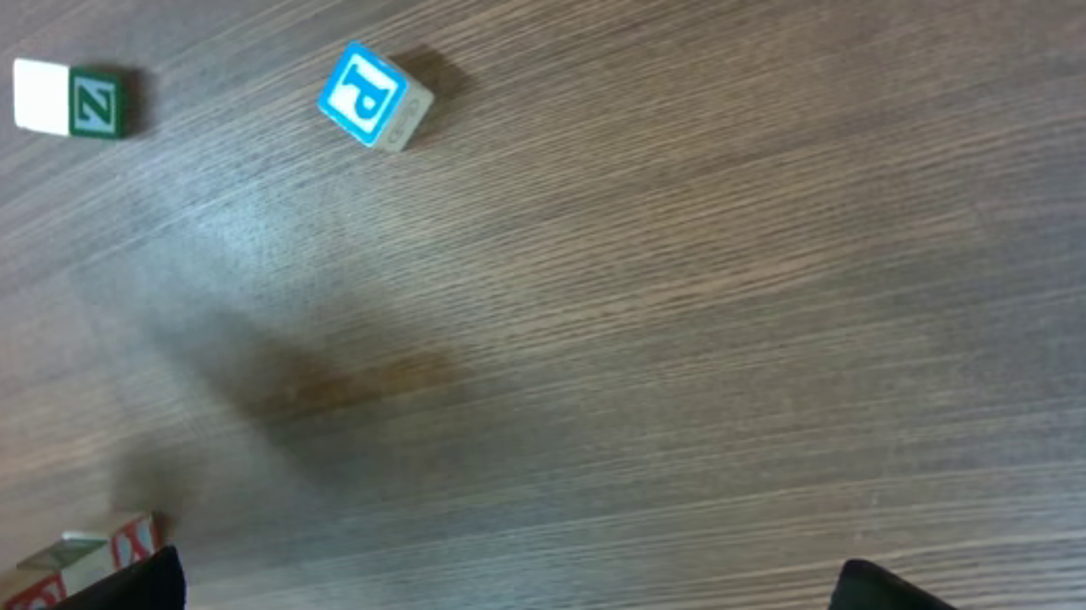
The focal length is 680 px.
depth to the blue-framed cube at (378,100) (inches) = 10.2
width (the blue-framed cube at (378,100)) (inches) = 1.5
